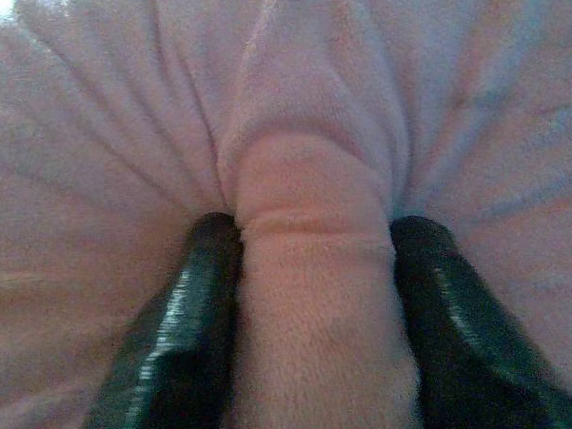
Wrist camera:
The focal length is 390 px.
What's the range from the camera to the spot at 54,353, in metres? Roughly 0.078 m.
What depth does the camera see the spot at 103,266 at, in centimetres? Depth: 8.9 cm.
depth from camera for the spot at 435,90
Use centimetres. About 9.1 cm.
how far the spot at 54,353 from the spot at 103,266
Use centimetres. Estimated: 2.0 cm.
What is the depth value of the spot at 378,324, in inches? Approximately 2.5 in.
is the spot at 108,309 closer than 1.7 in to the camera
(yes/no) no
